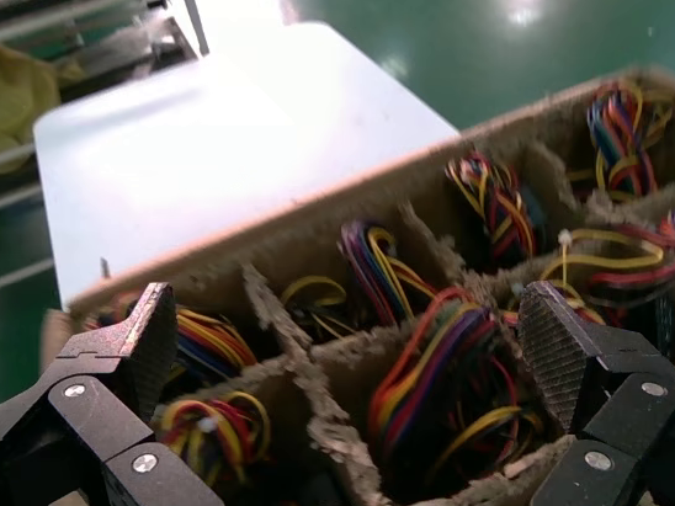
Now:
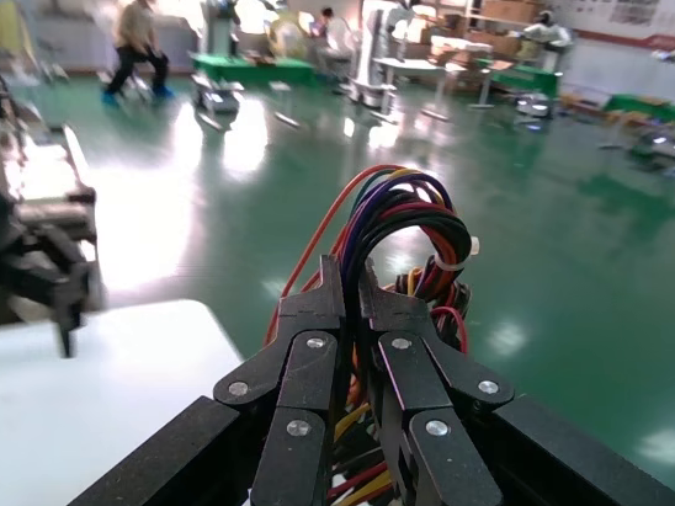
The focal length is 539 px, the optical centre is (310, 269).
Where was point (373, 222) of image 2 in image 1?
moved
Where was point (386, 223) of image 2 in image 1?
moved
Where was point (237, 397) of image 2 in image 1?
on the gripper
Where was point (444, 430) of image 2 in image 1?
on the gripper
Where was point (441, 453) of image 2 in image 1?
on the gripper
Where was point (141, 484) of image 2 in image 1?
on the gripper
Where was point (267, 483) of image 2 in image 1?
on the gripper
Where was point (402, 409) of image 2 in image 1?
on the gripper
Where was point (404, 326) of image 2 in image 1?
on the gripper
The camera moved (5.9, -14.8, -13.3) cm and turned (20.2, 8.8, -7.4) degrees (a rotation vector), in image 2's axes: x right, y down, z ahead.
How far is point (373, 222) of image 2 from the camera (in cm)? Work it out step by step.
Same point in image 1: it moved, so can't triangulate
Depth by eye ≈ 15.1 cm
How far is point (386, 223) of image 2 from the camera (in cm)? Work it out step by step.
Same point in image 1: it moved, so can't triangulate
Depth by eye ≈ 15.0 cm
